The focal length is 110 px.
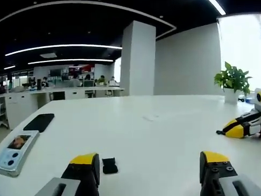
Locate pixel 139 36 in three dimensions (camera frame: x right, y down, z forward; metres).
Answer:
(0.197, -1.659, 2.750)

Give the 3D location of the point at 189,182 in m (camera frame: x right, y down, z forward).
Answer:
(0.068, 0.104, 0.097)

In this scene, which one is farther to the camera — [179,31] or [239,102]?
[179,31]

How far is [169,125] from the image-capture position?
0.30 meters

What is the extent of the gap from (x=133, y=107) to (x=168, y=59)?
325.0 cm

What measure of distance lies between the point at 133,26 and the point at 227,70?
267.4 cm

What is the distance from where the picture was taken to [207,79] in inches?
84.20

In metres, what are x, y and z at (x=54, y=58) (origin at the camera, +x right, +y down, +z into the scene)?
(-4.048, -2.044, 4.700)

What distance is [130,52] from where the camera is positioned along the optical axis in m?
2.77

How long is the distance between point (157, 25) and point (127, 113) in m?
3.49

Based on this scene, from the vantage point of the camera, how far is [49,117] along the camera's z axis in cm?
31.7

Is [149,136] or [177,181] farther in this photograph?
[149,136]

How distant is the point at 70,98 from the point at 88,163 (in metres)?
2.20

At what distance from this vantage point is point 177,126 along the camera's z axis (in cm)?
28.9

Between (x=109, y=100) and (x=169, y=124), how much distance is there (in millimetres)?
469

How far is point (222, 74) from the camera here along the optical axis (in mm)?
753

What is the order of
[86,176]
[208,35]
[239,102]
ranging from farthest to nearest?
[208,35], [239,102], [86,176]

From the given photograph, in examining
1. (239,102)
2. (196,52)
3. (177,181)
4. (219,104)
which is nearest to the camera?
(177,181)

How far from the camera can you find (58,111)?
16.75 inches

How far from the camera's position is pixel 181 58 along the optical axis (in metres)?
2.82

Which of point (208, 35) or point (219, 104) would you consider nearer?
point (219, 104)

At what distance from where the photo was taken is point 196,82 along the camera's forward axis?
2.45 m

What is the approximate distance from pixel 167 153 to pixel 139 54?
2935 mm
